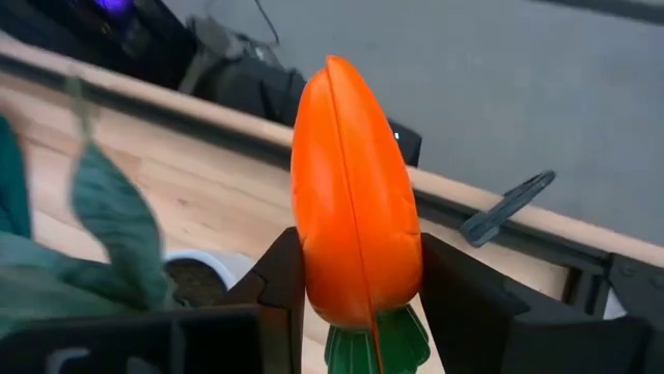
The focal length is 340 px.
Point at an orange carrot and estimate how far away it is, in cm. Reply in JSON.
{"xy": [354, 187], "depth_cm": 8.7}
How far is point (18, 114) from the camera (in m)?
0.408
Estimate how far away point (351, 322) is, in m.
0.088
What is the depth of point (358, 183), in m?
0.088
